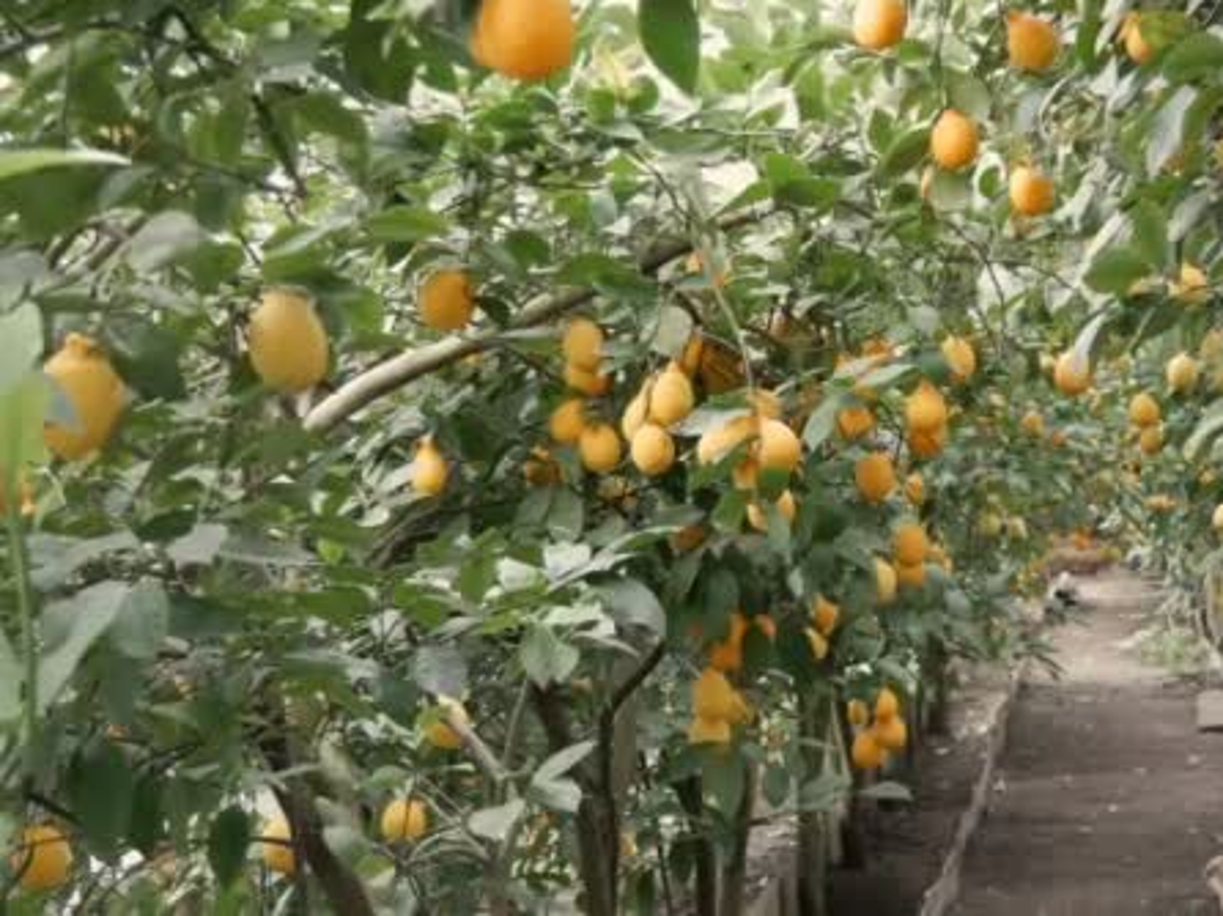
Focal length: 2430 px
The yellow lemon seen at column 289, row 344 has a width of 0.06 metres.
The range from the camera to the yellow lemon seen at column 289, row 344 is 2.07 metres.
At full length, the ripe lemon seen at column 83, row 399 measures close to 0.09 metres.
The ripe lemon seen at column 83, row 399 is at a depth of 1.90 metres.
